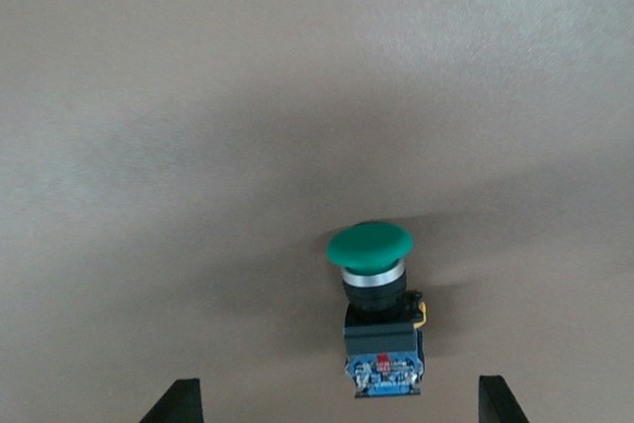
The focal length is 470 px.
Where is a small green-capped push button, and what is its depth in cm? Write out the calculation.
Pixel: (370, 248)
Edges: (327, 248), (410, 248)
Size in pixels = 410 − 327 = 83 px
Physical size ≈ 3.8 cm
Distance from the camera = focal length × physical size ÷ size in pixels = 470 × 3.8 ÷ 83 = 21.5 cm
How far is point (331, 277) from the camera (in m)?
0.244
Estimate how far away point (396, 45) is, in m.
0.207
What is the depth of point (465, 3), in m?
0.200
